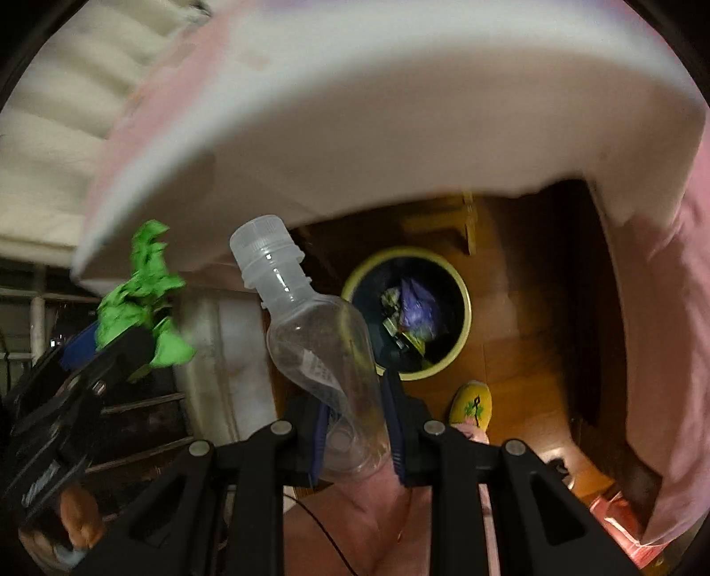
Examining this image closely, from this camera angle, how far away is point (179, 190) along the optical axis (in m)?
0.14

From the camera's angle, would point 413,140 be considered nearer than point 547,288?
Yes

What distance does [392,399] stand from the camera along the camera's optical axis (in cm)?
9.4

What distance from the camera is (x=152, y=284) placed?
11.4 cm

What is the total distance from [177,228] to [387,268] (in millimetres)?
438

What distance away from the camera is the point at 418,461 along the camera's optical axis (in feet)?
0.22

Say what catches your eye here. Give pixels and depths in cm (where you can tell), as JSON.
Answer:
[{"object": "round yellow-rimmed trash bin", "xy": [462, 284], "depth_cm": 45.3}, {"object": "clear plastic bottle", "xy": [317, 337]}, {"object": "pink bedspread", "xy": [666, 275]}, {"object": "metal rack", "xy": [154, 402]}]

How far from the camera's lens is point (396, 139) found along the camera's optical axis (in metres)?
0.13

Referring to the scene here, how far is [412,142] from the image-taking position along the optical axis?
13.1cm

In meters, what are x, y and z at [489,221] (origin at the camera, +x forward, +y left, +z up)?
(0.649, -0.360, 0.224)

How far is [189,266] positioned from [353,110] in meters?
0.31

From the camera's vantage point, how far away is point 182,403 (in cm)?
53.7

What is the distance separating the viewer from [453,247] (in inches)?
26.85

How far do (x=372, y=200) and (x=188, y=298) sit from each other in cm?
56.4

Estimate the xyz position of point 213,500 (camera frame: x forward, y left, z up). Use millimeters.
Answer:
(52, 39, -53)

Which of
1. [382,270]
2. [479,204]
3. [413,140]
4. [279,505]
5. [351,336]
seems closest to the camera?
[279,505]

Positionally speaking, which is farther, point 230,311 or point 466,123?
point 230,311

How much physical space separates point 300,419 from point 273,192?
0.15m
